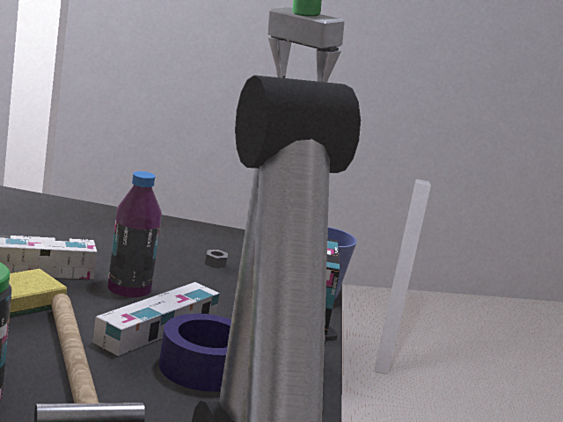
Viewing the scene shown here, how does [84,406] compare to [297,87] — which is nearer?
[297,87]

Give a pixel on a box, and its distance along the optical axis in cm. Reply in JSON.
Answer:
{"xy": [150, 317], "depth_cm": 121.6}

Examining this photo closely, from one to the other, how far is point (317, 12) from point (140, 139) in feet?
7.346

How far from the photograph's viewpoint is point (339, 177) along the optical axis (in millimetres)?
3916

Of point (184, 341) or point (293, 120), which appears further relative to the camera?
point (184, 341)

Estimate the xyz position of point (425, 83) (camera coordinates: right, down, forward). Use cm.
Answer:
(56.4, -50.1, 385.3)

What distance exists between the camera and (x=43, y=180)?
8.396 feet

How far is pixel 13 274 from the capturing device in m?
1.289

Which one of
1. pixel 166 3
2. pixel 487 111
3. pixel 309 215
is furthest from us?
pixel 487 111

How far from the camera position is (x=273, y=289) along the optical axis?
28.42 inches

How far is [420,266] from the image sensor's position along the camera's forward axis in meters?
4.124

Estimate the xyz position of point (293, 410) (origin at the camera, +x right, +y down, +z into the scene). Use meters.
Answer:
(0.008, 0.140, 0.691)

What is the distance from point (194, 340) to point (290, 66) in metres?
2.610

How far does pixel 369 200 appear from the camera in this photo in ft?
13.042

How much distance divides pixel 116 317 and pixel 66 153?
8.408 ft

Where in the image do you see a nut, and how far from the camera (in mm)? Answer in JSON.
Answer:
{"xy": [216, 258], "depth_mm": 1500}

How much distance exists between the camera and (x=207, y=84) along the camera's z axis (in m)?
3.684

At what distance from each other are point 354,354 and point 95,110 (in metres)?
1.300

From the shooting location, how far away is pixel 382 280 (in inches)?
161.87
